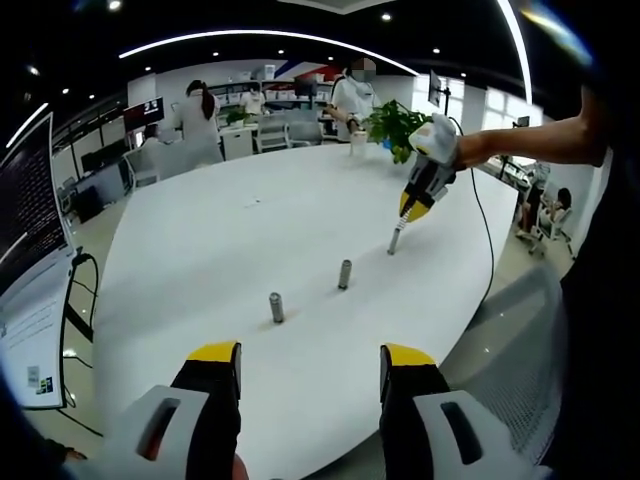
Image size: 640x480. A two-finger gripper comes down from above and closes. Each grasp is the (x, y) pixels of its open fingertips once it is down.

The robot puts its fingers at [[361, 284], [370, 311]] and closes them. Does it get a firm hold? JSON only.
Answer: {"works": false, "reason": "misses"}

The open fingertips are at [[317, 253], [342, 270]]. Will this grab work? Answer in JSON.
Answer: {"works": false, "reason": "misses"}

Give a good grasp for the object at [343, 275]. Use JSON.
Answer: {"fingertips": [[330, 277], [358, 276]]}

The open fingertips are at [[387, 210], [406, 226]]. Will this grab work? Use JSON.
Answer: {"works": true}

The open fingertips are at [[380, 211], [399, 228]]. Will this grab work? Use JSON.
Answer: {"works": false, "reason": "misses"}

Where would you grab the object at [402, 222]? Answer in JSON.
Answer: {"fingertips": [[388, 219], [409, 216]]}

